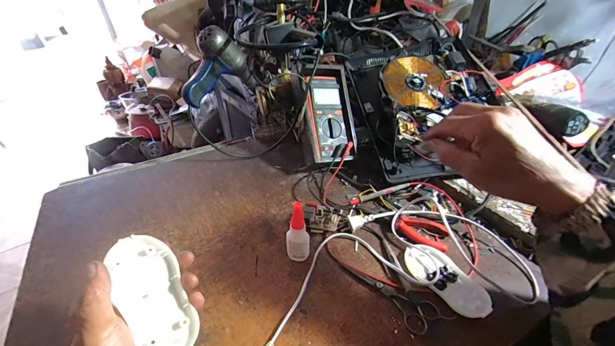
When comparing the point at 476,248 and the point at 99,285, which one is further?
the point at 476,248

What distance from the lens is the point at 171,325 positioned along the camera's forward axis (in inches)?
10.92

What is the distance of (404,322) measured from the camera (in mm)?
350

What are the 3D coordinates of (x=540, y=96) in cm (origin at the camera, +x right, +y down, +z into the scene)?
(59.3, -19.5, 72.2)

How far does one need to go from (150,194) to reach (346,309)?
41.5 centimetres

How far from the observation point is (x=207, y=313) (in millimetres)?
360

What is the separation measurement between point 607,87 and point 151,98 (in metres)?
2.399

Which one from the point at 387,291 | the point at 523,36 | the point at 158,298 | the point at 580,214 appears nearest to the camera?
the point at 580,214

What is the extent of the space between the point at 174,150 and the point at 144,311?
206.9cm

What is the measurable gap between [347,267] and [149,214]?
13.70 inches

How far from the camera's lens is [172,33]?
1.603 meters

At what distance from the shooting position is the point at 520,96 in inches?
28.81

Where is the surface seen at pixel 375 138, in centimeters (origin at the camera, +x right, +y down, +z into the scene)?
(13.8, -7.0, 57.9)

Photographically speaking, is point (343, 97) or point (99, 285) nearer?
point (99, 285)

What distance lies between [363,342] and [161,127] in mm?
2183

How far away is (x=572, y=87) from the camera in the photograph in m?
0.767

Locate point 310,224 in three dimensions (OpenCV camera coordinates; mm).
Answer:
(6, 84, 471)

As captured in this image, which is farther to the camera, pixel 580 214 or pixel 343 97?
pixel 343 97

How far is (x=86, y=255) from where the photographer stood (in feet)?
1.425

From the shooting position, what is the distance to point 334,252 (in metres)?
0.437

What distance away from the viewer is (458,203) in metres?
0.519

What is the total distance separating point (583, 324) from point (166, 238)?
1.704 ft

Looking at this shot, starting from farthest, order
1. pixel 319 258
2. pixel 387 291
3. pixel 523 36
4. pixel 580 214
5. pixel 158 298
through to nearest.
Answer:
pixel 523 36, pixel 319 258, pixel 387 291, pixel 158 298, pixel 580 214
